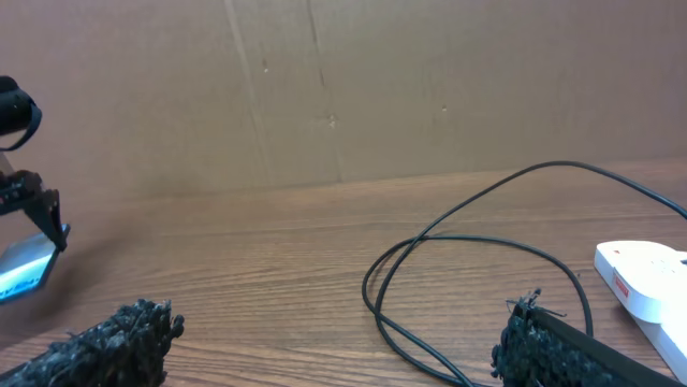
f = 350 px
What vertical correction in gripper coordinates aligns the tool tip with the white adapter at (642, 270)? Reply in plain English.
It's 100 mm down in the gripper's frame.
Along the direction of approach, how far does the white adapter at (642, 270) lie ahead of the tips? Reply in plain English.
Roughly 155 mm.
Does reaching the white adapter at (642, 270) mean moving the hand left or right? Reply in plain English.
The white adapter at (642, 270)? right.
